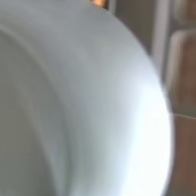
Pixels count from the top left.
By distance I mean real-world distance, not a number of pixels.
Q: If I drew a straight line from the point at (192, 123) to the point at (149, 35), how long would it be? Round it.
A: 5 cm.
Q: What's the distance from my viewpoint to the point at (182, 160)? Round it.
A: 18 cm.
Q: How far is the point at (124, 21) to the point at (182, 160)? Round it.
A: 8 cm.
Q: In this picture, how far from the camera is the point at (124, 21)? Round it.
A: 22 cm.
